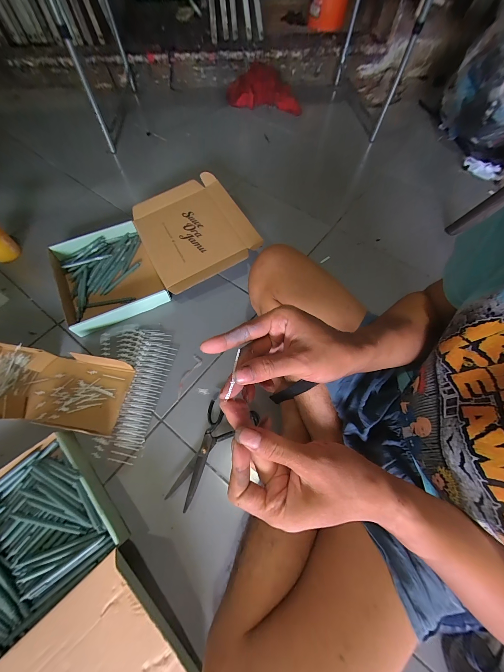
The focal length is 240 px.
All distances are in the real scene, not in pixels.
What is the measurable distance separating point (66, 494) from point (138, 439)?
0.15 metres

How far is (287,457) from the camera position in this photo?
0.19 m

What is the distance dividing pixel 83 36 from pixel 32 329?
140.2cm

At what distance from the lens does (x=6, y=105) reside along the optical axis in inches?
46.28

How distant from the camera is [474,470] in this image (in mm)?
230

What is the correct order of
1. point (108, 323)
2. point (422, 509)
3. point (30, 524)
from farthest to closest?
1. point (108, 323)
2. point (30, 524)
3. point (422, 509)

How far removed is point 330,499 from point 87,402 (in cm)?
58.9

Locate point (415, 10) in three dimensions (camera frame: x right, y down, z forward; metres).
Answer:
(0.774, -1.544, 1.142)

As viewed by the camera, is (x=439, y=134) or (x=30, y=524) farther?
(x=439, y=134)

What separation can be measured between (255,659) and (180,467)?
306 mm

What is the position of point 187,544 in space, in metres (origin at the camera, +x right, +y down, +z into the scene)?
(-0.124, 0.400, 0.463)

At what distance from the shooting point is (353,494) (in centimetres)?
17.9

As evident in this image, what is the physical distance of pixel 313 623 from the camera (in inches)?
11.17

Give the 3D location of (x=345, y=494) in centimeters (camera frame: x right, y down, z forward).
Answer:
(7.0, 11.8, 17.9)

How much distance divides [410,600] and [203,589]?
1.078ft

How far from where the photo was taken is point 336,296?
18.10 inches

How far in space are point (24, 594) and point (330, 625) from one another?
0.49 metres

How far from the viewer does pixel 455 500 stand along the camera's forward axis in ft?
0.82

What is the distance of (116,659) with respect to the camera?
37.8 centimetres

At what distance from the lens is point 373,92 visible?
4.140 ft

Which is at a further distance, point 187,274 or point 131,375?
point 187,274

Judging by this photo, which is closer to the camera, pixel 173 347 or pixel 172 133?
pixel 173 347

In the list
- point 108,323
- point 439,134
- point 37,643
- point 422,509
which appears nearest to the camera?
point 422,509
